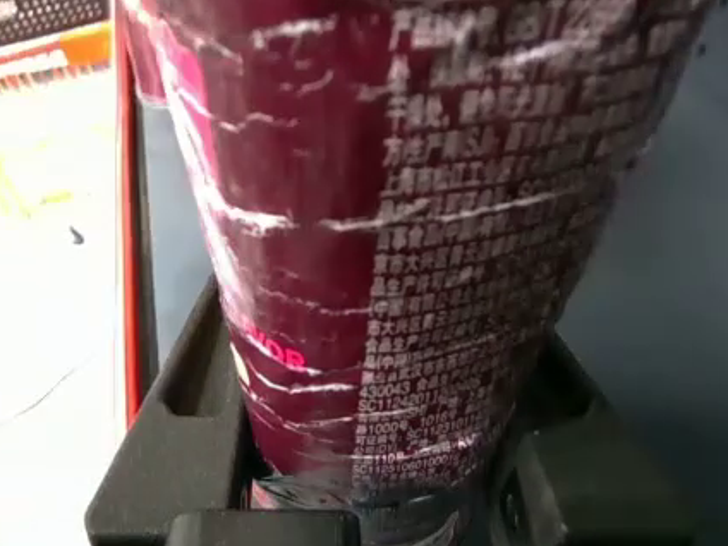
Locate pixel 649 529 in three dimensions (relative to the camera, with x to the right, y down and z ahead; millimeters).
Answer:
(35, 31, 72)

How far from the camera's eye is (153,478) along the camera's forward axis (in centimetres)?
7.1

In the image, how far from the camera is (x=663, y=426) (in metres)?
0.210

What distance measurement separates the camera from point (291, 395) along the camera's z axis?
0.219 ft

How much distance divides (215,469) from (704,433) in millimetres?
196

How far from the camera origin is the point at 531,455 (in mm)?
81

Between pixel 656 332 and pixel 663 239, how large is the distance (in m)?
0.055

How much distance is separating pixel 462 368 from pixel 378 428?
1.4 cm

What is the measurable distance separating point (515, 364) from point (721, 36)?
1.004ft

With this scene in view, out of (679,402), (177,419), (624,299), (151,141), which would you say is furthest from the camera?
(151,141)

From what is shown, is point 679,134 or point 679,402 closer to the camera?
point 679,402

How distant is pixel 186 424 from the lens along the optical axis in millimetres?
79

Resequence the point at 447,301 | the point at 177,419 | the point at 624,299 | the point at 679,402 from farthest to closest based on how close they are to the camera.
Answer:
the point at 624,299, the point at 679,402, the point at 177,419, the point at 447,301

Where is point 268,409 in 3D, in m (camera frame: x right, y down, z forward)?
(-0.012, 0.017, 0.071)

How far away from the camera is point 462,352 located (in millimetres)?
63

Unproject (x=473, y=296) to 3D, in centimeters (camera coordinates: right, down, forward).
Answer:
(1.1, 0.2, 5.7)

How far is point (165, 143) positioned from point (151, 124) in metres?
0.023

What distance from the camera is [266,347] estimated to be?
2.43 inches

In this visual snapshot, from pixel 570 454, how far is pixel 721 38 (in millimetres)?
300

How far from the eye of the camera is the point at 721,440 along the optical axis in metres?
0.207

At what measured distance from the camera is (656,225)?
276mm

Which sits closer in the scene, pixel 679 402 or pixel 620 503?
pixel 620 503

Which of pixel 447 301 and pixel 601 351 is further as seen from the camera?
pixel 601 351
